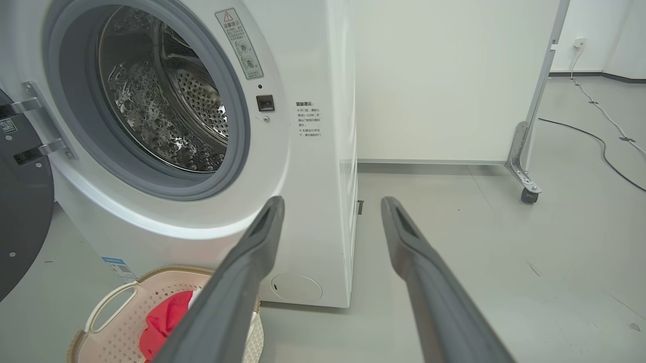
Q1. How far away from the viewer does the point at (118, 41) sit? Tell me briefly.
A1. The point at (118, 41) sits 19.4 inches from the camera.

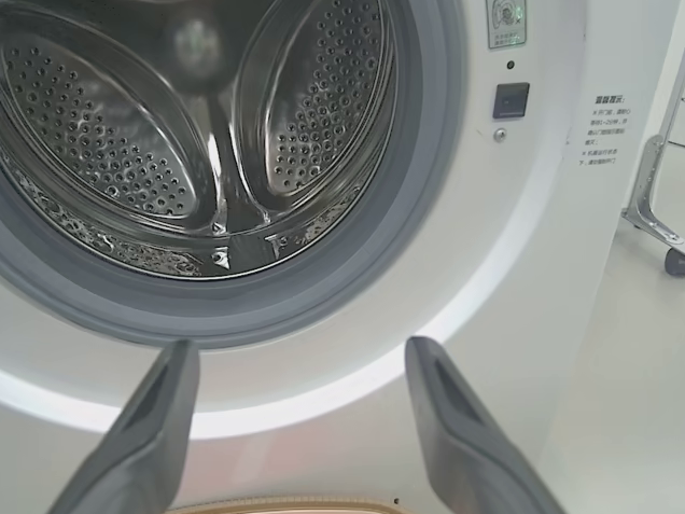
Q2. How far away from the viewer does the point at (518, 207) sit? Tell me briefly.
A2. The point at (518, 207) sits 15.2 inches from the camera.

